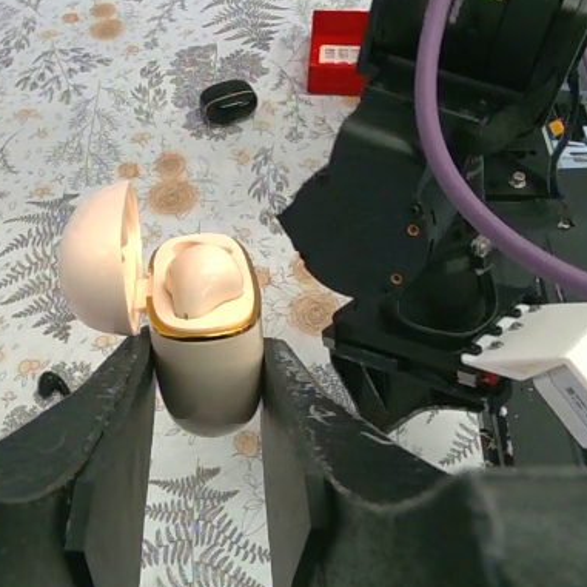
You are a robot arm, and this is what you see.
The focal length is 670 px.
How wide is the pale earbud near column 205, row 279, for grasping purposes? 1.4 centimetres
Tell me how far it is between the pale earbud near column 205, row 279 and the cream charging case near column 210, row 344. 1.2 centimetres
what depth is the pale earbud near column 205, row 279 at 12.6 centimetres
